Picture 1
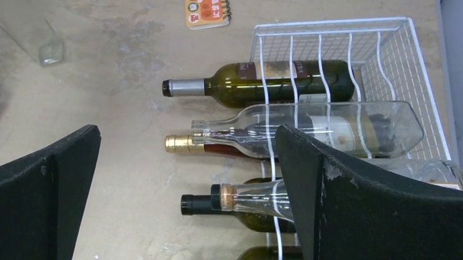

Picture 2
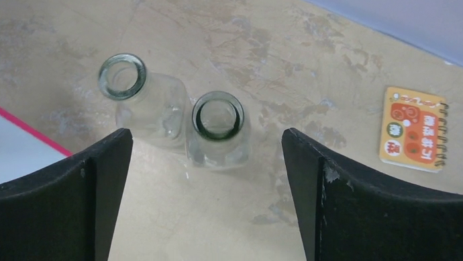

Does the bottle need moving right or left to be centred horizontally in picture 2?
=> Right
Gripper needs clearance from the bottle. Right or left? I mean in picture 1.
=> Left
